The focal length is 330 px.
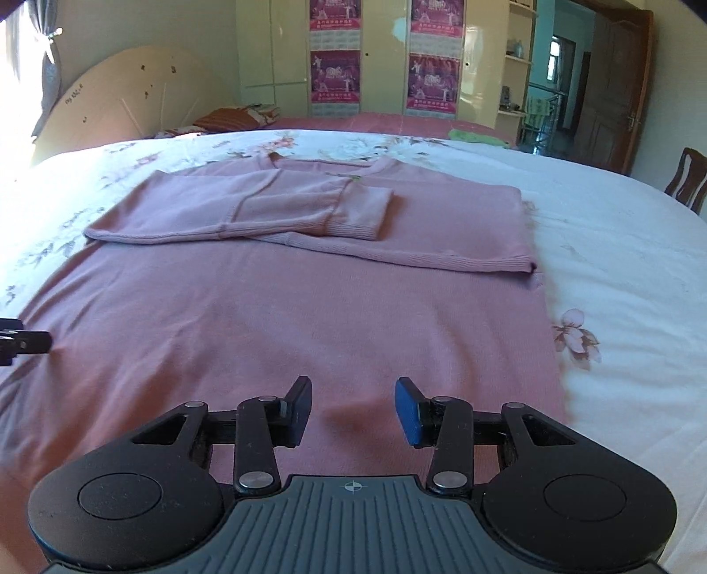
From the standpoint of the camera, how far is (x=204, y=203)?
0.331 metres

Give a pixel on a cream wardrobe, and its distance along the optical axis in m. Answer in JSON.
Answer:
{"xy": [274, 53], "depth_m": 1.998}

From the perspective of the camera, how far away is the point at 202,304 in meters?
0.234

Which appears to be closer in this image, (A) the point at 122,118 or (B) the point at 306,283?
(B) the point at 306,283

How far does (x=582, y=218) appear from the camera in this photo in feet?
1.142

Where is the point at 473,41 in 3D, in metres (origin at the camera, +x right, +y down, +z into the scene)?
(0.903, -1.985, 1.759)

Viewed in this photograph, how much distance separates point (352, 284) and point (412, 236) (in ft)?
0.286

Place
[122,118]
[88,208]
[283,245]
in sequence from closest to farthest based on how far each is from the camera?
[283,245] → [88,208] → [122,118]

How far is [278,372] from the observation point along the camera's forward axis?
192 millimetres

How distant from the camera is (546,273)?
26.4cm

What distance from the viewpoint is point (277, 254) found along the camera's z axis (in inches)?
11.02

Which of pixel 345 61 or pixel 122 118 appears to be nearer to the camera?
pixel 122 118

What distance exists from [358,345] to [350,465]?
0.079 m

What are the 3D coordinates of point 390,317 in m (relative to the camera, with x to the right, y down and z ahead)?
(0.025, 0.008, 0.225)

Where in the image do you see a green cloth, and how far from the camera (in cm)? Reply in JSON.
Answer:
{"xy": [473, 134], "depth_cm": 150.7}

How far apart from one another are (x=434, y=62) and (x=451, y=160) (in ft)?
7.322

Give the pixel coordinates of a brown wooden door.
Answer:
(619, 88)

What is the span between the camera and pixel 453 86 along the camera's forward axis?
2.055m

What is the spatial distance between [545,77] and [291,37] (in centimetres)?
314.0

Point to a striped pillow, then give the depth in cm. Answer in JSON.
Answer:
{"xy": [233, 117], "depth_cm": 163.1}

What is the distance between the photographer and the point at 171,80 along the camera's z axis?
4.453ft
